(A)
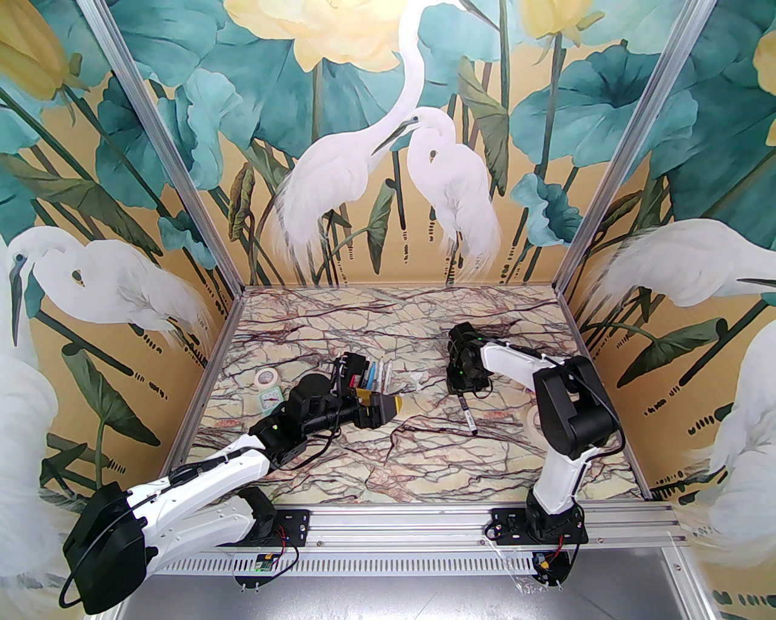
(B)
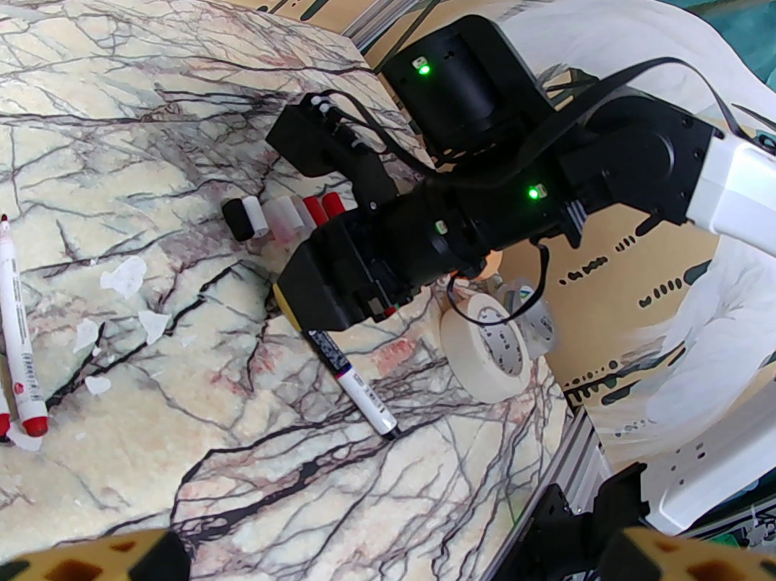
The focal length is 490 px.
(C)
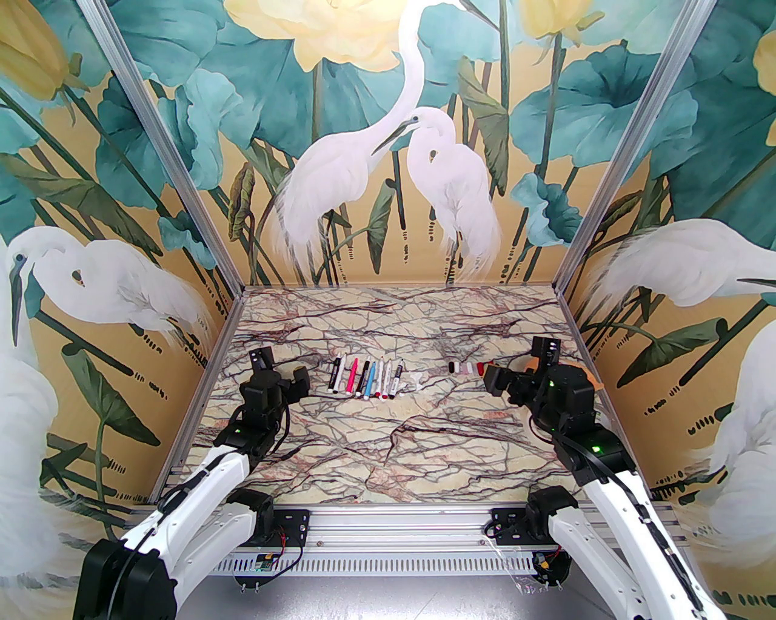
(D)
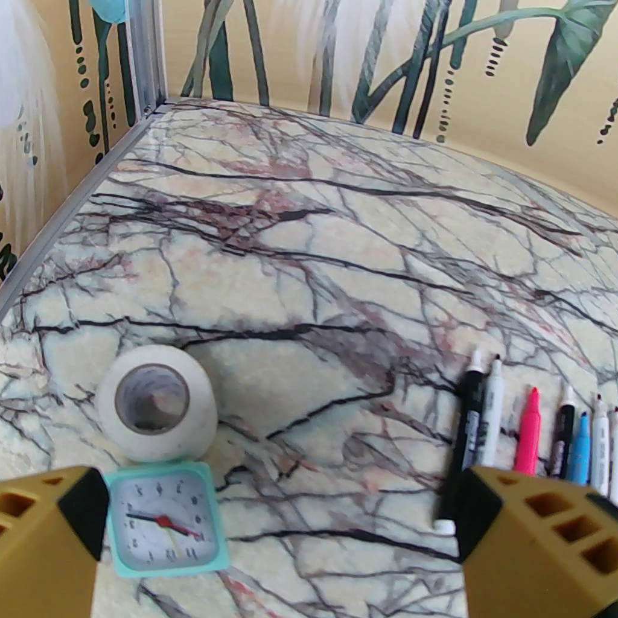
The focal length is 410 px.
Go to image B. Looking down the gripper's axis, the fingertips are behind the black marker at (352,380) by 9.3 inches.
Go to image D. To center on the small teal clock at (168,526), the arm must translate left.
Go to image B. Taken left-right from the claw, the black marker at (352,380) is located 0.7 inches to the left.
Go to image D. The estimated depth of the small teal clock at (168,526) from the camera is 6.6 inches.
